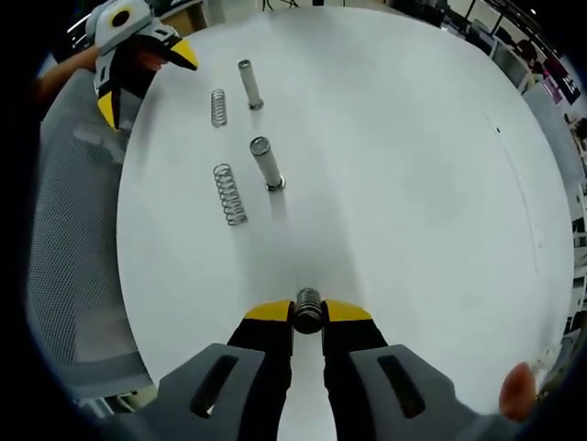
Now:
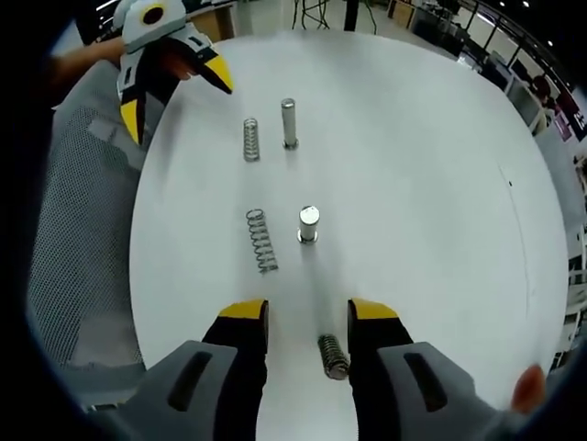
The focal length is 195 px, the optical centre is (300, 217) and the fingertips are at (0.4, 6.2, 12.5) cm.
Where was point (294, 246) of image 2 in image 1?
[263, 196]
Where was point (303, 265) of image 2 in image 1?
[272, 214]
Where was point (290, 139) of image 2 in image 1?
[254, 100]
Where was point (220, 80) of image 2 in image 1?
[185, 59]
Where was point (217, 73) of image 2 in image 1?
[182, 54]
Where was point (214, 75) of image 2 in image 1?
[179, 57]
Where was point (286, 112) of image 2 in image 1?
[244, 73]
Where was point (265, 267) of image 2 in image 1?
[234, 220]
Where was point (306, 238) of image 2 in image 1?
[273, 185]
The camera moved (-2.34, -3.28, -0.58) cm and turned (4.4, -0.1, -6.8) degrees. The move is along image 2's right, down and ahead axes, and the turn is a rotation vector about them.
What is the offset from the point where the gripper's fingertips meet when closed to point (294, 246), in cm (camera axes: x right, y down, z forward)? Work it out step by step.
Match in image 1: (263, 196)
Lens distortion: small
Without the rotation = (263, 196) rotated by (-4.4, 0.1, 6.8) degrees = (265, 207)
Parallax in y = 207 - 246 = -39 px
Pixels from centre = 207 - 217 = -10 px
Depth = (focal length × move down - pixels from centre × move ahead) / parallax = (195 × (-3.28) - (-10) × (-0.58)) / (-39) = (-639.6 - 5.8) / (-39) = -645.4 / (-39) = 16.5 cm
Right of the camera = (x - centre x) × depth / focal length = (294 - 300) × 16.5 / 195 = -0.5 cm
Down from the camera = (y - centre y) × depth / focal length = (246 - 217) × 16.5 / 195 = 2.5 cm
Offset = (right, down, depth) - fingertips = (-0.5, 2.5, 16.5) - (0.4, 6.2, 12.5) = (-0.9, -3.7, 4.0) cm
Between the fingers? no
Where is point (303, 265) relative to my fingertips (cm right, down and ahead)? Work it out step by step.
Match in image 1: (272, 214)
Lens distortion: small
Without the rotation = (272, 214) rotated by (-4.4, 0.1, 6.8) degrees = (272, 226)
Parallax in y = 226 - 265 = -39 px
Pixels from centre = 226 - 217 = 9 px
Depth = (focal length × move down - pixels from centre × move ahead) / parallax = (195 × (-3.28) - 9 × (-0.58)) / (-39) = (-639.6 - (-5.22)) / (-39) = -634.38 / (-39) = 16.3 cm
Right of the camera = (x - centre x) × depth / focal length = (303 - 300) × 16.3 / 195 = 0.3 cm
Down from the camera = (y - centre y) × depth / focal length = (265 - 217) × 16.3 / 195 = 4.0 cm
Offset = (right, down, depth) - fingertips = (0.3, 4.0, 16.3) - (0.4, 6.2, 12.5) = (-0.1, -2.2, 3.8) cm
Between the fingers? no
